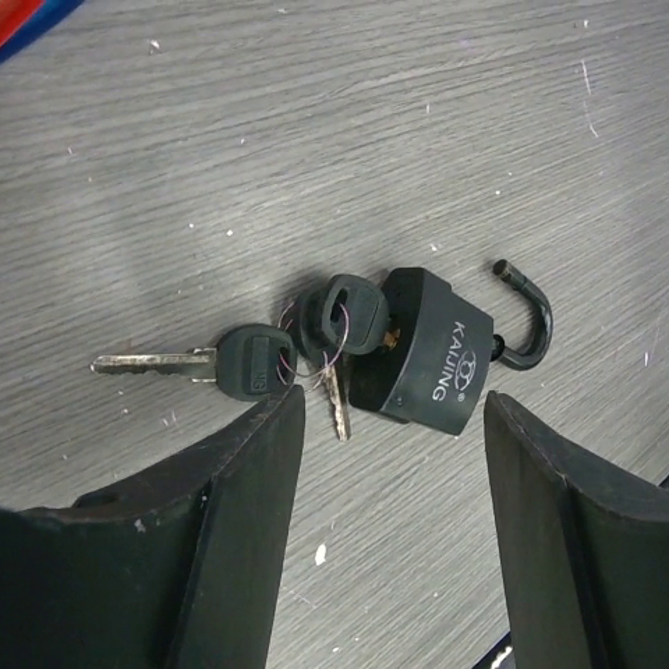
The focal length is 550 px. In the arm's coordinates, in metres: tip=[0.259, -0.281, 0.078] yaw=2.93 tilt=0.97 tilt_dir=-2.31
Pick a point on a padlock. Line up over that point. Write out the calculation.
Padlock: pixel (425, 377)
Where the gripper would land: (299, 371)
Error right in the image ≈ 0.039 m
Error up in the image ≈ -0.002 m
Image right, in the arm's axes = (cos(yaw), sin(yaw)) = (cos(2.93), sin(2.93)) = (-0.978, 0.210)
Image up, in the arm's axes = (-sin(yaw), cos(yaw)) = (-0.210, -0.978)
Move = error right × image right + error up × image up = 0.039 × (-0.978, 0.210) + (-0.002) × (-0.210, -0.978) = (-0.038, 0.010) m
Goal = tip + move = (0.259, -0.281) + (-0.038, 0.010) = (0.221, -0.271) m
Distance to move = √((-0.038)² + 0.010²) = 0.039 m
Lined up before moving (within 0.02 m)? 0.039 ≥ 0.02, so no
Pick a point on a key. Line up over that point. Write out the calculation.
Key: pixel (252, 361)
Where the gripper would land: (299, 371)
Error right in the image ≈ -0.018 m
Error up in the image ≈ 0.005 m
Image right, in the arm's axes = (cos(yaw), sin(yaw)) = (cos(2.93), sin(2.93)) = (-0.978, 0.210)
Image up, in the arm's axes = (-sin(yaw), cos(yaw)) = (-0.210, -0.978)
Move = error right × image right + error up × image up = -0.018 × (-0.978, 0.210) + 0.005 × (-0.210, -0.978) = (0.017, -0.009) m
Goal = tip + move = (0.259, -0.281) + (0.017, -0.009) = (0.276, -0.290) m
Distance to move = √(0.017² + (-0.009)²) = 0.019 m
Lined up before moving (within 0.02 m)? 0.019 < 0.02, so yes
